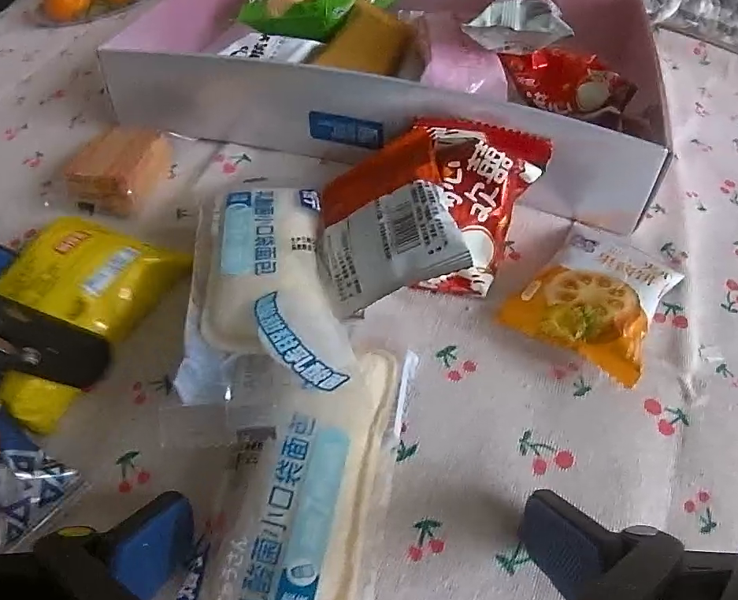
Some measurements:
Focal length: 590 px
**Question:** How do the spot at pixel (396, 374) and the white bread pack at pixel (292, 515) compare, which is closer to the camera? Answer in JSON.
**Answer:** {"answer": "white bread pack at pixel (292, 515)"}

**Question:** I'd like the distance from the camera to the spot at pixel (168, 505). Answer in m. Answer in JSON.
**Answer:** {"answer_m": 0.123}

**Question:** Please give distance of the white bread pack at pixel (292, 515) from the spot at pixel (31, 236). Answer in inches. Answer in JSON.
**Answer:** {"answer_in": 7.2}

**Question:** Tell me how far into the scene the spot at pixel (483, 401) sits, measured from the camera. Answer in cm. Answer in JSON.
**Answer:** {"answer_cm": 17.6}

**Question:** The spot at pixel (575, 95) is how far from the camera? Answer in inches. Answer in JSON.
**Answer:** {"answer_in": 10.3}

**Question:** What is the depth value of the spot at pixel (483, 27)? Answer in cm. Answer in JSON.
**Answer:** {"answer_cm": 24.1}

